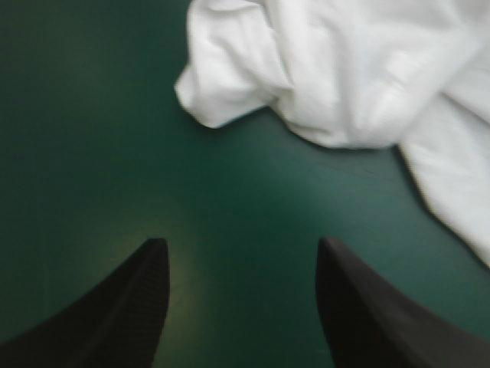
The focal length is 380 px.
> Estimate how much forward motion is left before the fingertips come level with the white cloth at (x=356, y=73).
A. 196 mm
B. 362 mm
A
> Does the end effector need a leftward or rightward shift to align with the white cloth?
A. left
B. right
B
> My hand camera: how far up or down to the white cloth from my aim?
A. 35 mm up
B. 35 mm down
A
